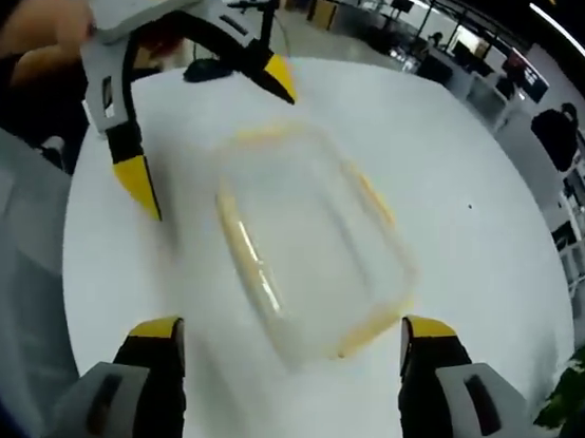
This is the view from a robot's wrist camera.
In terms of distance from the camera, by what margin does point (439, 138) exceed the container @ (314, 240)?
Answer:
17.2 cm
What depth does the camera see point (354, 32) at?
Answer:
327.9 cm
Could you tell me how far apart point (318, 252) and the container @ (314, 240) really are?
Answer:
1.4 cm
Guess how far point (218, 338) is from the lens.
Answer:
16.0 cm
